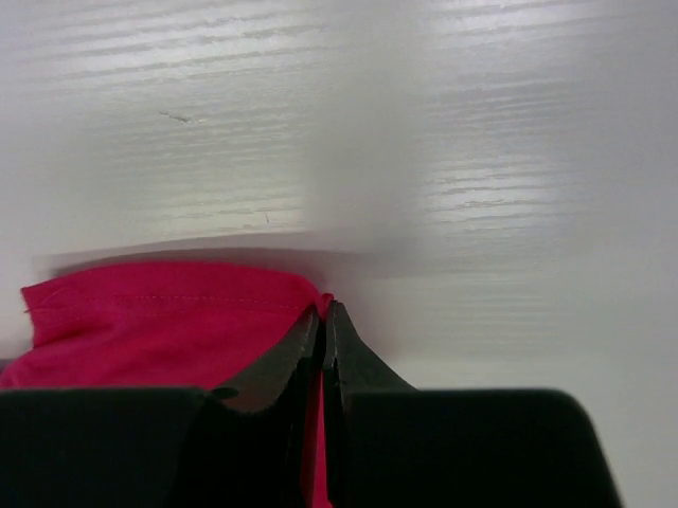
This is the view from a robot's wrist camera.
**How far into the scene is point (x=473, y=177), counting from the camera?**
That's 14.0 centimeters.

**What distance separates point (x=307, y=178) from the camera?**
It's roughly 14.3 centimeters from the lens.

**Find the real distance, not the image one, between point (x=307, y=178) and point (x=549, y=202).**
8.3 centimeters

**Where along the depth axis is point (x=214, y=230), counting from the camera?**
Around 15.4 centimeters.

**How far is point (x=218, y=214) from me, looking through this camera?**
Depth: 15.1 centimeters.

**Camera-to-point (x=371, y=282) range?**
Roughly 16.1 centimeters from the viewpoint.

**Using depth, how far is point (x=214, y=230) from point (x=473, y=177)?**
My estimate is 9.3 centimeters.

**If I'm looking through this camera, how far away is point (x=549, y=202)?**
Around 14.2 centimeters.

